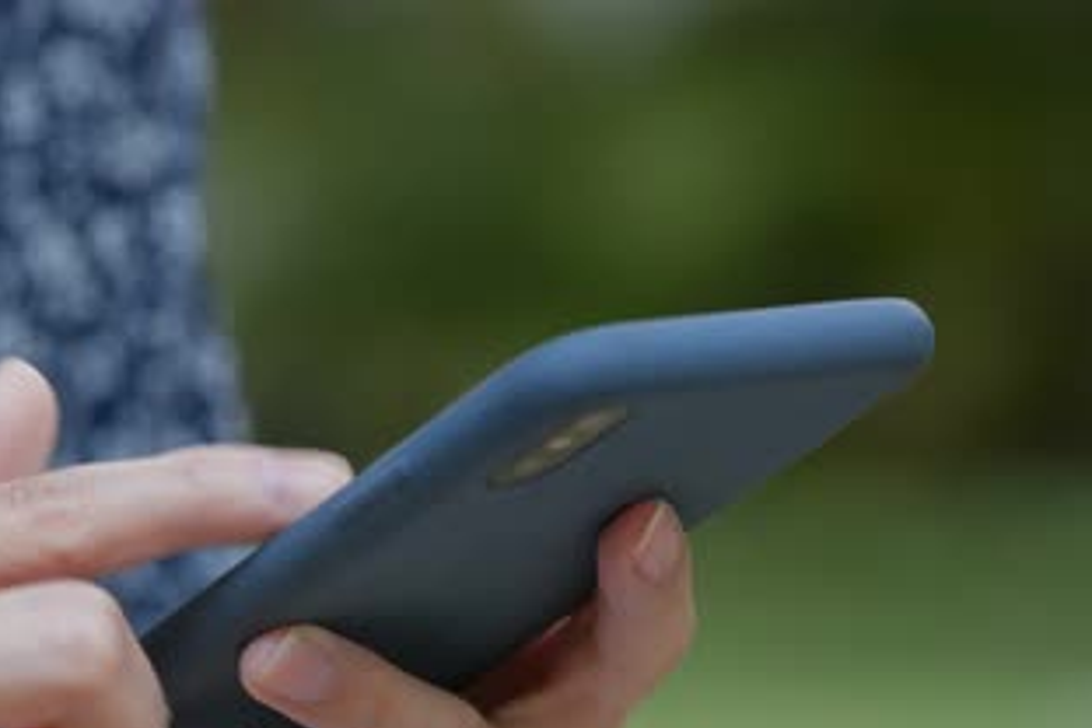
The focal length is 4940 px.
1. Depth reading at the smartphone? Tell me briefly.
Maybe 772 mm.
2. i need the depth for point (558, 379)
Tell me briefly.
About 720 mm.
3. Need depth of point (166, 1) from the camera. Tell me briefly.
Around 1059 mm.
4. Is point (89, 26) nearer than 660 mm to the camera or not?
No
